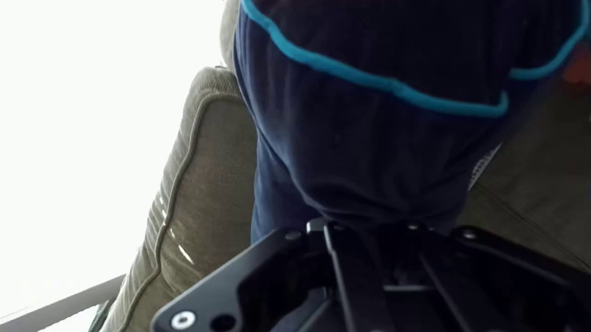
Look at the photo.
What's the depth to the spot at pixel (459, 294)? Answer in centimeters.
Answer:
8.5 cm.
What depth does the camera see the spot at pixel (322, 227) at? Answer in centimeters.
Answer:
13.3 cm.
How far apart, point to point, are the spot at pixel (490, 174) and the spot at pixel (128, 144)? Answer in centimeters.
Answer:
74.1 cm.
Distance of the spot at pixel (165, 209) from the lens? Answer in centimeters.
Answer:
49.7 cm.
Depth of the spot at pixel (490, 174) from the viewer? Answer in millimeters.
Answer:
660 mm.
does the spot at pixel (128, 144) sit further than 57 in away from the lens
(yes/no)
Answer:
No.
